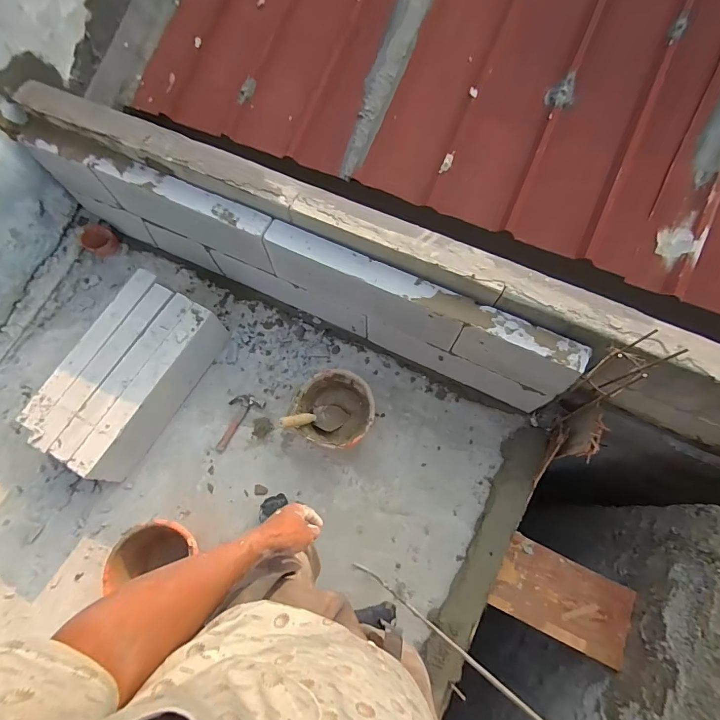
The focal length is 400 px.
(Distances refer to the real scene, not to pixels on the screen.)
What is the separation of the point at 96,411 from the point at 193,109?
105.3 cm

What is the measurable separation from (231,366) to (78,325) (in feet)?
2.029

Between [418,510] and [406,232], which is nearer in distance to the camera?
[406,232]

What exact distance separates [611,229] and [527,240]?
24.1 centimetres

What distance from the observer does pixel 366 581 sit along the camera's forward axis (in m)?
1.186

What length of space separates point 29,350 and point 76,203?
56.6cm

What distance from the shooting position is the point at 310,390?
49.78 inches

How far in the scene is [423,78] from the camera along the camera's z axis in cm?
126.0

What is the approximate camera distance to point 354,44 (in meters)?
1.324

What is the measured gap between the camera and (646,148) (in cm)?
117.8

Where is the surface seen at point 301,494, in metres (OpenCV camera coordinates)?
(-0.187, 0.431, 1.279)

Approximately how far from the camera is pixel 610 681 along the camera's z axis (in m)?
1.081

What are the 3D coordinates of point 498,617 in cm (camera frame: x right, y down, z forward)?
(56.4, 104.9, 162.1)

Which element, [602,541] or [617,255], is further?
[602,541]

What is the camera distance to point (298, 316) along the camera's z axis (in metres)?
1.482

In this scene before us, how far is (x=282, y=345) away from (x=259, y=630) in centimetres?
111.4

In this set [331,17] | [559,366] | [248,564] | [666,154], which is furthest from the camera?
[331,17]

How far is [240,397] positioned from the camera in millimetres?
1376

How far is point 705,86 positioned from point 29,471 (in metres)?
2.396

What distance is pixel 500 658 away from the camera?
1.554m

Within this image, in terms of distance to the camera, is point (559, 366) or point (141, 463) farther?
point (141, 463)

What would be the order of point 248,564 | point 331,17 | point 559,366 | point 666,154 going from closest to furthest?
point 248,564 → point 559,366 → point 666,154 → point 331,17

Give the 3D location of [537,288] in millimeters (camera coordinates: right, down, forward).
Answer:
(434, -176, 972)
